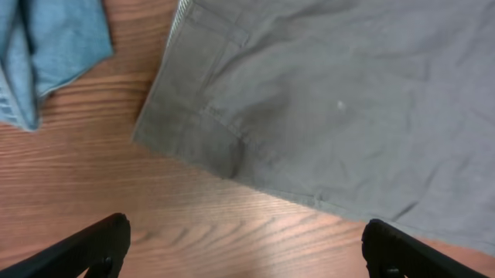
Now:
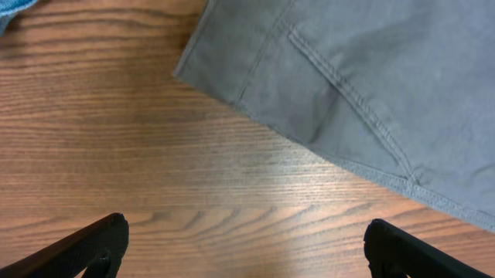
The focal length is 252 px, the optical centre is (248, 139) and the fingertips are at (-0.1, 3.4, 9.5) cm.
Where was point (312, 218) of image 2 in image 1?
[275, 228]
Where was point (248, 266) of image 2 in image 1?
[226, 275]
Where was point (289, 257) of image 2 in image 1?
[260, 264]
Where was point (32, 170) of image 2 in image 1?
[47, 201]
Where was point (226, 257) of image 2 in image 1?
[207, 268]
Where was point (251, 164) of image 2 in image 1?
[223, 187]
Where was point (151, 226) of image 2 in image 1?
[144, 244]
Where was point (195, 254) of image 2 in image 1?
[181, 268]
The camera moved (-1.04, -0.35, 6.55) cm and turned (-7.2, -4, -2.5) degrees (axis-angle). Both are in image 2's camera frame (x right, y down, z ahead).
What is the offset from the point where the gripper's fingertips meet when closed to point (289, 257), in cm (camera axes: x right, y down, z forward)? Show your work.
Same point in image 1: (260, 264)
Lens distortion: small
Without the rotation = (260, 264) rotated by (7.2, 4, 2.5) degrees = (272, 228)
Shift in y = 228 - 257 = -29 px
Pixels from centre = 228 - 139 = 89 px
Depth = (focal length * move down - pixels from centre * move ahead) / shift = (252 * (-0.35) - 89 * 6.55) / (-29) = (-88.2 - 582.95) / (-29) = -671.15 / (-29) = 23.1 cm
Right of the camera = (x - centre x) * depth / focal length = (289 - 248) * 23.1 / 252 = 3.8 cm
Down from the camera = (y - centre y) * depth / focal length = (257 - 139) * 23.1 / 252 = 10.8 cm
Offset = (right, down, depth) - fingertips = (3.8, 10.8, 23.1) - (-0.1, 3.4, 9.5) = (3.9, 7.4, 13.6) cm
Between the fingers? no
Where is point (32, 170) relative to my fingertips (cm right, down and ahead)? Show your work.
Same point in image 1: (47, 201)
Lens distortion: small
Without the rotation = (47, 201) rotated by (7.2, 4, 2.5) degrees = (76, 158)
Shift in x = 76 - 32 = 44 px
Pixels from centre = 76 - 248 = -172 px
Depth = (focal length * move right - pixels from centre * move ahead) / shift = (252 * (-1.04) - (-172) * 6.55) / 44 = (-262.08 - (-1126.6)) / 44 = 864.52 / 44 = 19.6 cm
Right of the camera: about -17.0 cm
Down from the camera: about 2.4 cm
Offset = (right, down, depth) - fingertips = (-17.0, 2.4, 19.6) - (-0.1, 3.4, 9.5) = (-16.9, -1.0, 10.1) cm
Between the fingers? no
